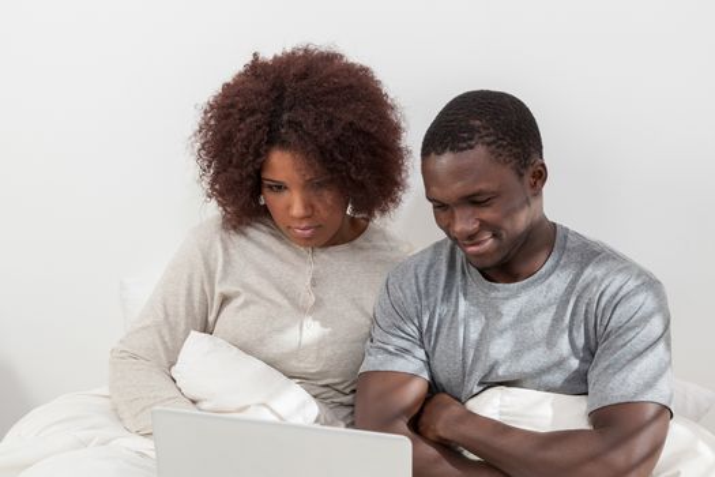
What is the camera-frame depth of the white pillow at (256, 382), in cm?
237.9
